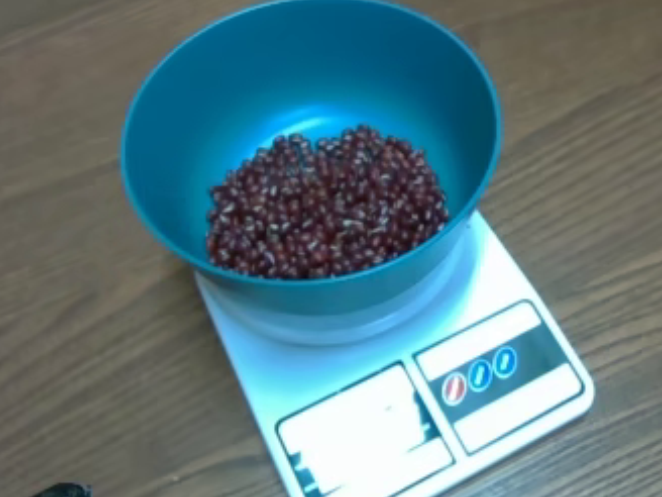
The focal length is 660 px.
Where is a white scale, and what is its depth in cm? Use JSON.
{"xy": [404, 390], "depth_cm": 31.5}
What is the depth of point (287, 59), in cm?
34.8
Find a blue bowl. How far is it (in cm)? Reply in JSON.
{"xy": [315, 65], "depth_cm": 35.3}
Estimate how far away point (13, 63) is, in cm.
46.3
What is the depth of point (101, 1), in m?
0.49
